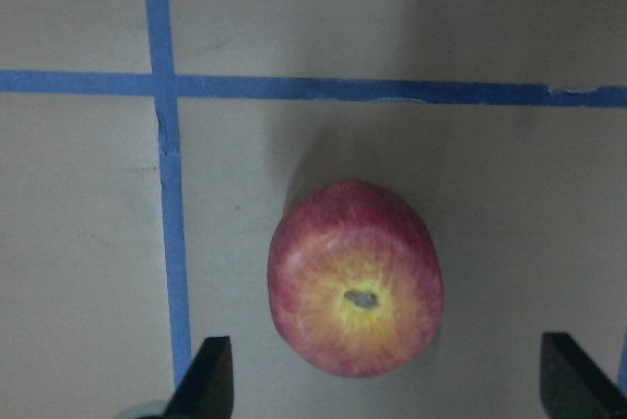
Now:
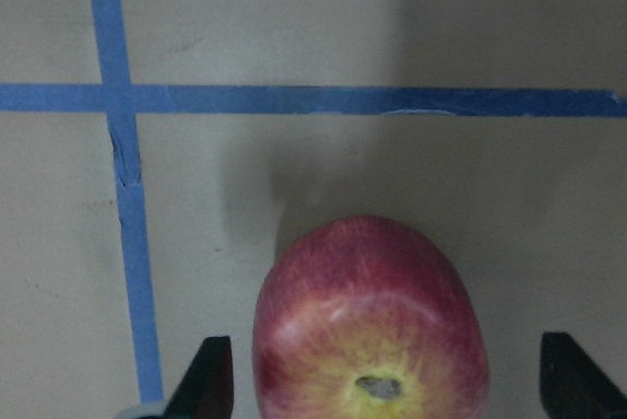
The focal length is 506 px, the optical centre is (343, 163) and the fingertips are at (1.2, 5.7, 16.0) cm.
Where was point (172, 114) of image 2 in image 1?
[206, 98]
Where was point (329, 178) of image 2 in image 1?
[328, 151]
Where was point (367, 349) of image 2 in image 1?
[353, 268]
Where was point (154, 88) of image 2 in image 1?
[192, 77]
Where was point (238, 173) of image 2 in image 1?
[256, 146]
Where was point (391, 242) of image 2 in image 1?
[373, 196]
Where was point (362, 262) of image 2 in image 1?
[350, 207]
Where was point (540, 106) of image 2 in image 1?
[491, 97]
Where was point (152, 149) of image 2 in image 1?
[189, 126]
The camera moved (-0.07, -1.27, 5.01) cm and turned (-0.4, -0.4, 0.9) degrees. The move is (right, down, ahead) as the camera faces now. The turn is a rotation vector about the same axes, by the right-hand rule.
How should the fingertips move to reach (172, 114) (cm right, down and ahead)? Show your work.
Same point in image 1: (206, 98)
Lens distortion: small
With the camera's turn undone = (206, 98) rotated by (0.4, 0.4, -0.9) degrees = (209, 97)
Shift in x = 209 - 172 = 37 px
Pixels from centre = 209 - 343 = -134 px
Depth = (focal length * move right - pixels from centre * move ahead) / shift = (506 * (-0.07) - (-134) * 5.01) / 37 = (-35.42 - (-671.34)) / 37 = 635.92 / 37 = 17.2 cm
Right of the camera = (x - centre x) * depth / focal length = (172 - 343) * 17.2 / 506 = -5.8 cm
Down from the camera = (y - centre y) * depth / focal length = (114 - 163) * 17.2 / 506 = -1.7 cm
From the fingertips = (right, down, depth) - fingertips = (-5.8, -1.7, 17.2) - (1.2, 5.7, 16.0) = (-7.0, -7.4, 1.2) cm
Would closing now pinch that exact spot? no
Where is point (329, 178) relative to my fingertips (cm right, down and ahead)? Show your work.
Same point in image 1: (328, 151)
Lens distortion: small
With the camera's turn undone = (328, 151) rotated by (0.4, 0.4, -0.9) degrees = (331, 148)
Shift in y = 148 - 178 = -30 px
Pixels from centre = 148 - 163 = -15 px
Depth = (focal length * move down - pixels from centre * move ahead) / shift = (506 * (-1.27) - (-15) * 5.01) / (-30) = (-642.62 - (-75.15)) / (-30) = -567.47 / (-30) = 18.9 cm
Right of the camera = (x - centre x) * depth / focal length = (329 - 343) * 18.9 / 506 = -0.5 cm
Down from the camera = (y - centre y) * depth / focal length = (178 - 163) * 18.9 / 506 = 0.6 cm
From the fingertips = (right, down, depth) - fingertips = (-0.5, 0.6, 18.9) - (1.2, 5.7, 16.0) = (-1.7, -5.1, 2.9) cm
Would closing now pinch that exact spot? no
